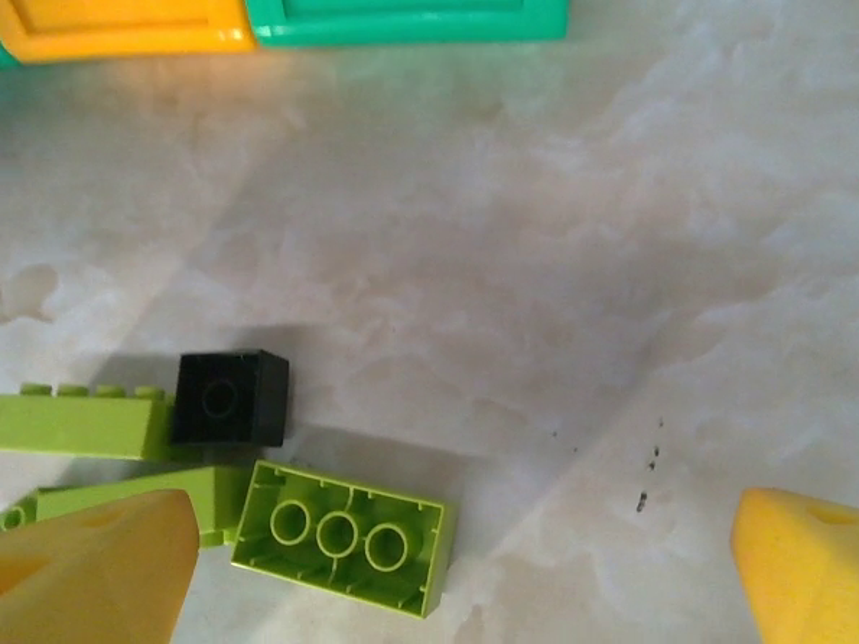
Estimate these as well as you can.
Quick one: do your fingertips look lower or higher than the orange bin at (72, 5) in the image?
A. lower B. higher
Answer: A
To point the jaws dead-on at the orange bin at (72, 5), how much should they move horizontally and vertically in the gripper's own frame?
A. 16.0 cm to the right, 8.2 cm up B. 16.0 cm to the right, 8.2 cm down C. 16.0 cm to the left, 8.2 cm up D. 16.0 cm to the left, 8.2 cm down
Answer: C
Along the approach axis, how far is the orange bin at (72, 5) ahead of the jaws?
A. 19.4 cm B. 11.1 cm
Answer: A
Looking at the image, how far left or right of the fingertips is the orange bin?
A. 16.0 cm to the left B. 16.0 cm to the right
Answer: A
